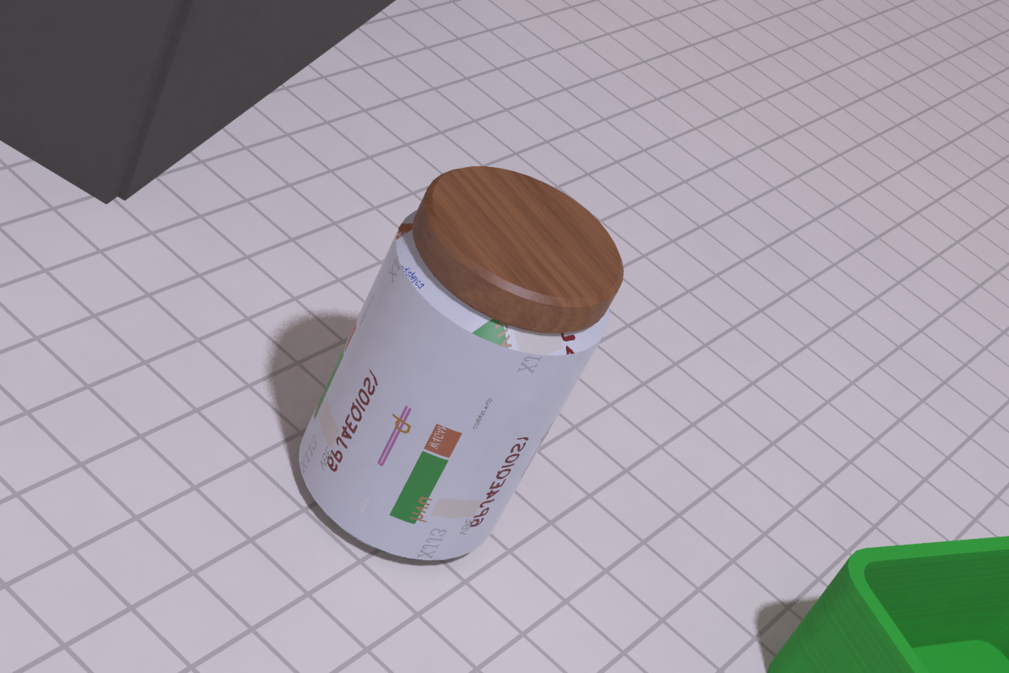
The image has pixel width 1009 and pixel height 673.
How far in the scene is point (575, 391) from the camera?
0.741 meters

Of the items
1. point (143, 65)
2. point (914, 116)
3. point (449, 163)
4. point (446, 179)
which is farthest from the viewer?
point (914, 116)

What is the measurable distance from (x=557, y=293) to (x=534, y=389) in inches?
1.43

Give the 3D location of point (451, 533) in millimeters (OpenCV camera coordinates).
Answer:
(-18, 68, 614)

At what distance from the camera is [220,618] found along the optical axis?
0.570 meters

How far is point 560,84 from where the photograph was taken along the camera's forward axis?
3.101ft

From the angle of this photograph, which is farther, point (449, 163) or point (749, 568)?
point (449, 163)

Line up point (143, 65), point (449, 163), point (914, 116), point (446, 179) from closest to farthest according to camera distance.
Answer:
point (446, 179) < point (143, 65) < point (449, 163) < point (914, 116)

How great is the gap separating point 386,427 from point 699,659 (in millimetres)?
152

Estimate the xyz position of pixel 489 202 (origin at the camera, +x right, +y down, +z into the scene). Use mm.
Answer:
(-5, -44, 582)

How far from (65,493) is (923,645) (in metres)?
0.337

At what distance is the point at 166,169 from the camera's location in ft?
2.441

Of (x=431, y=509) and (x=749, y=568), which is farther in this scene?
(x=749, y=568)

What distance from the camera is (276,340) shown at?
0.688m

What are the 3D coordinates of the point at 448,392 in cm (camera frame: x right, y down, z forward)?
(-1.8, 1.8, 57.2)

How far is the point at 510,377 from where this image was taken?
0.568m

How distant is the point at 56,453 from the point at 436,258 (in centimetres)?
14.8

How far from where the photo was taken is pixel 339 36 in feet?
2.885

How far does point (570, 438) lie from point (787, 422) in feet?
0.402

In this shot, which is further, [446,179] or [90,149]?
[90,149]

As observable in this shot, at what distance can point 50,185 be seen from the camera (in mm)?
705

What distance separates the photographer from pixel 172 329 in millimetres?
668

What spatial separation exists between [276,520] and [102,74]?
193 millimetres
